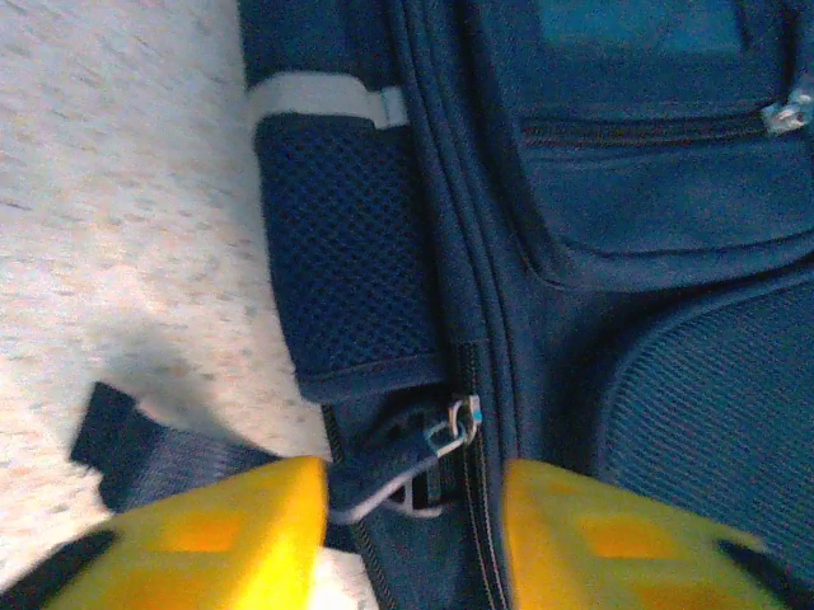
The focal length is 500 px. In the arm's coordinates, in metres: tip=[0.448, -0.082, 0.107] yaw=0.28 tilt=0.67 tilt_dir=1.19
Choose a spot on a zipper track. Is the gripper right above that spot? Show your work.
Zipper track: at (555, 132)
Going straight down, the gripper lands at: (341, 436)
Offset right in the picture ~ 0.066 m
Offset up in the picture ~ 0.090 m
Picture right, in the arm's axes = (cos(yaw), sin(yaw)) = (cos(0.28), sin(0.28)) = (0.961, 0.276)
Picture up, in the arm's axes = (-sin(yaw), cos(yaw)) = (-0.276, 0.961)
Move = offset right * picture right + offset up * picture up = 0.066 * (0.961, 0.276) + 0.090 * (-0.276, 0.961) = (0.039, 0.105) m
Goal = tip + move = (0.448, -0.082) + (0.039, 0.105) = (0.487, 0.023) m
Distance to move = sqrt(0.039**2 + 0.105**2) = 0.112 m
Lined up (within 0.02 m)? 0.112 >= 0.02, so no
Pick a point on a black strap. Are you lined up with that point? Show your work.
Black strap: at (148, 463)
Going straight down, the gripper lands at: (341, 436)
Offset right in the picture ~ -0.047 m
Offset up in the picture ~ -0.008 m
Picture right, in the arm's axes = (cos(yaw), sin(yaw)) = (cos(0.28), sin(0.28)) = (0.961, 0.276)
Picture up, in the arm's axes = (-sin(yaw), cos(yaw)) = (-0.276, 0.961)
Move = offset right * picture right + offset up * picture up = -0.047 * (0.961, 0.276) + (-0.008) * (-0.276, 0.961) = (-0.043, -0.021) m
Goal = tip + move = (0.448, -0.082) + (-0.043, -0.021) = (0.405, -0.103) m
Distance to move = sqrt((-0.043)**2 + (-0.021)**2) = 0.048 m
Lined up (within 0.02 m)? 0.048 >= 0.02, so no
